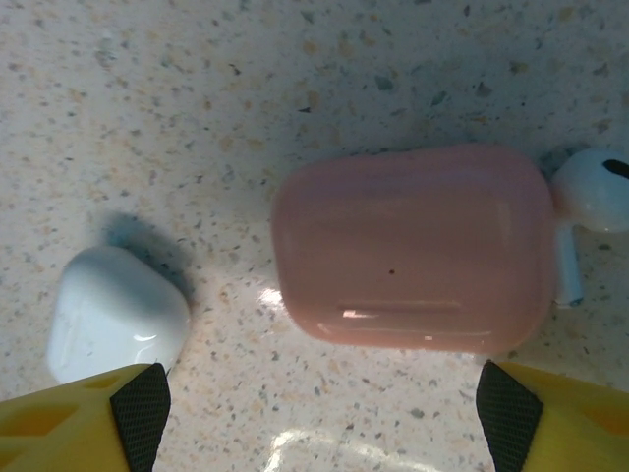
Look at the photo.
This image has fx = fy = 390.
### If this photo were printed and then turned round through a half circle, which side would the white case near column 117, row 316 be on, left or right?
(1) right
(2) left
(1) right

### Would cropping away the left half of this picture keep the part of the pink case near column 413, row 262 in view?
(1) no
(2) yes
(2) yes

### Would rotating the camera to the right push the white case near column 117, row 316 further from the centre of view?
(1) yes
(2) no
(1) yes

